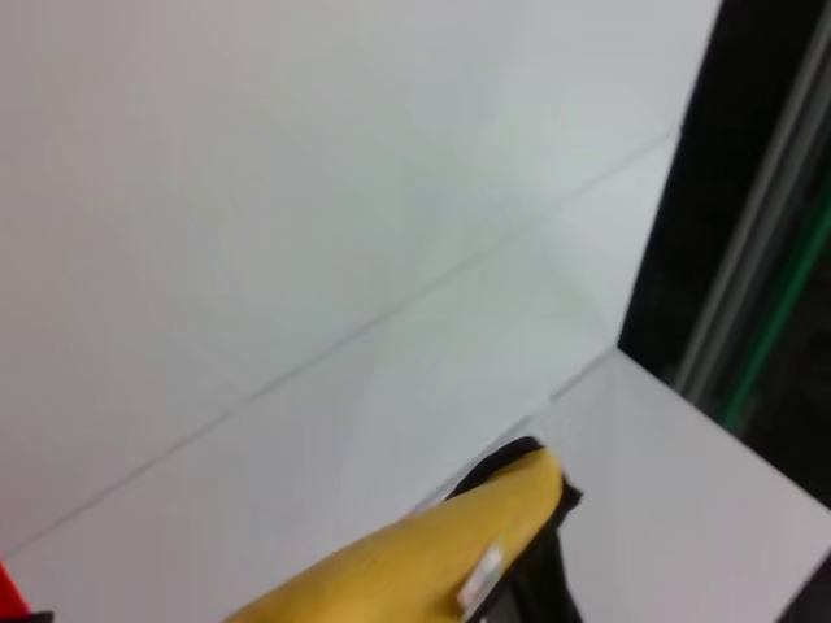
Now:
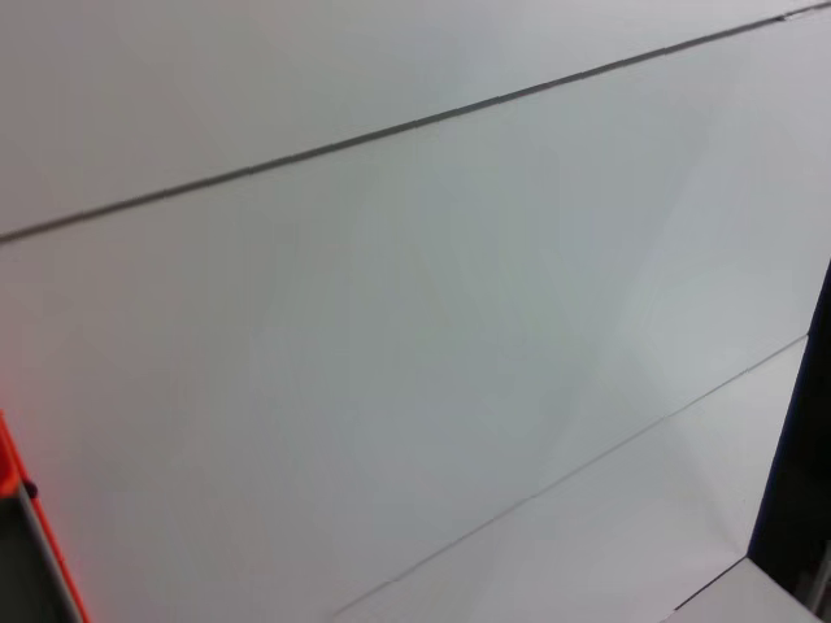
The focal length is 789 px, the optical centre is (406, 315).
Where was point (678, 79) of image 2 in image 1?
out of view
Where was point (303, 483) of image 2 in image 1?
[155, 291]
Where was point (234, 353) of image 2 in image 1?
[44, 139]
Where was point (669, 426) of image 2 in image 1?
[544, 220]
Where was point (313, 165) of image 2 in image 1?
out of view
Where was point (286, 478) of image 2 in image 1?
[134, 286]
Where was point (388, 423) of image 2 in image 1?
[246, 223]
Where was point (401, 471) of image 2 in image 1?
[267, 275]
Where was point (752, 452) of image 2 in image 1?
[623, 245]
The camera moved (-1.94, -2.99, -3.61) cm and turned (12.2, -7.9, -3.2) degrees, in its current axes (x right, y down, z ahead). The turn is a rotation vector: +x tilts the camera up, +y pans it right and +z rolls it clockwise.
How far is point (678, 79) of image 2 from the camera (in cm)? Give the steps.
Match in image 1: out of view, so can't triangulate
Depth by eye ≈ 58.3 cm
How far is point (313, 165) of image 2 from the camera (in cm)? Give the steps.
Match in image 1: out of view, so can't triangulate
Depth by eye ≈ 43.8 cm
